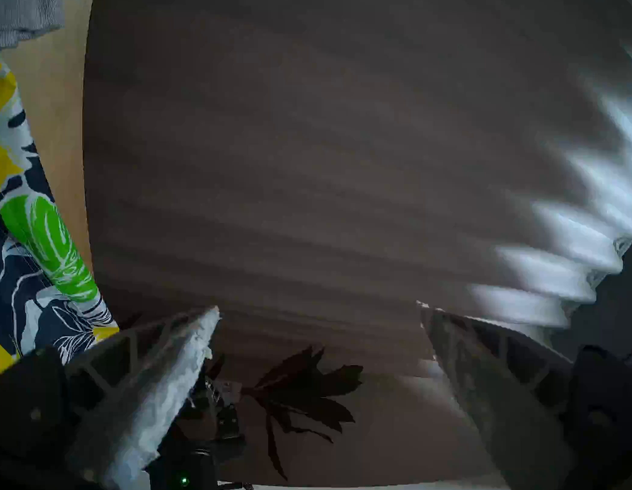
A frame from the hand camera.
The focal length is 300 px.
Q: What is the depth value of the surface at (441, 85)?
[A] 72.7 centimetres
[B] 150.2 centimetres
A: [A]
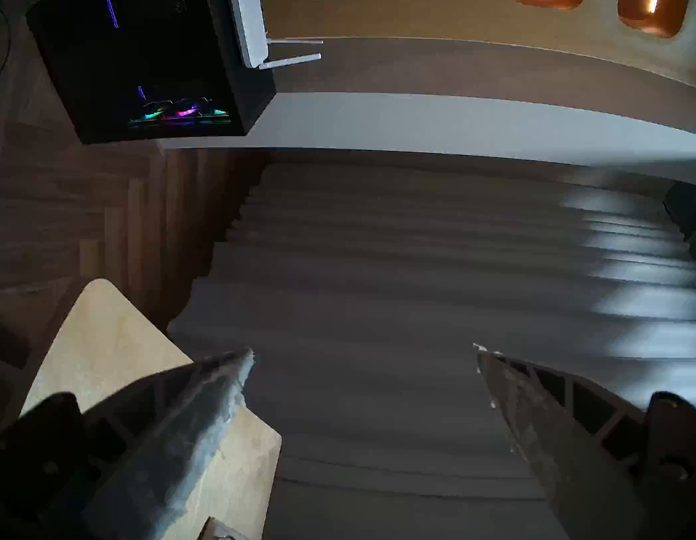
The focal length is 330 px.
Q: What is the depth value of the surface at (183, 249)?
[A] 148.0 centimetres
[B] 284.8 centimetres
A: [A]
